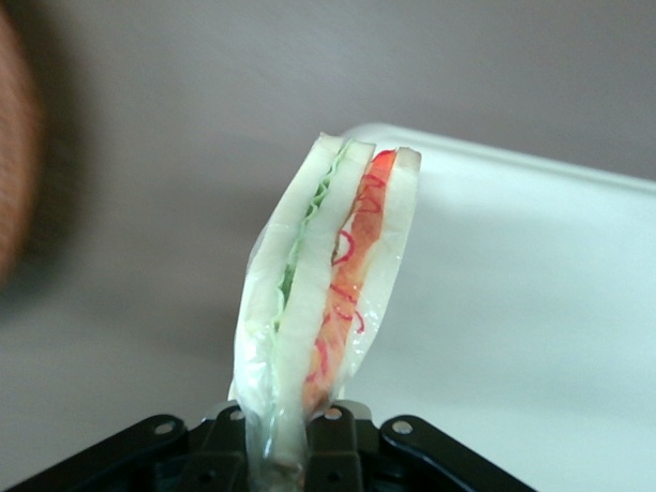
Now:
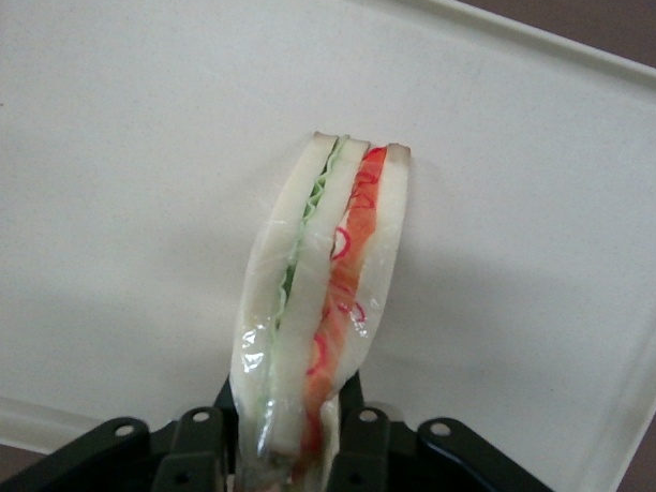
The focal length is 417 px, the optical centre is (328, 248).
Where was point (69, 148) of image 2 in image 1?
[391, 305]
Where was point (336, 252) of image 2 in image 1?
moved
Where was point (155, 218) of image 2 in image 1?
[451, 347]
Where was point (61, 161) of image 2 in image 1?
[385, 314]
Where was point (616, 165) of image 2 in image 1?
out of view
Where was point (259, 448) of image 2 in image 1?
moved
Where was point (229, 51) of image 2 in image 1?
[515, 233]
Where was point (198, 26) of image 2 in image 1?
[493, 218]
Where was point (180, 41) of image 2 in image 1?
[478, 229]
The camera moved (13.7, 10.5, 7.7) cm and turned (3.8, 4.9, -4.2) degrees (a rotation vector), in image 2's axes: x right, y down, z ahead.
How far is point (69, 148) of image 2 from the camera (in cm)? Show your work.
Same point in image 1: (391, 305)
Lens distortion: small
Corrected for the turn = (391, 305) rotated by (-3.8, -4.9, 4.2) degrees = (350, 336)
Shift in x = 350 - 69 = 281 px
Pixels from centre = 350 - 328 = 22 px
Depth = (focal length × move right - pixels from centre × move ahead) / shift = (417 × 13.7 - 22 × 7.7) / 281 = (5712.9 - 169.4) / 281 = 5543.5 / 281 = 19.7 cm
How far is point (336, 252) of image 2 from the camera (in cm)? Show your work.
Same point in image 1: it moved, so can't triangulate
Estimated depth ≈ 14.0 cm
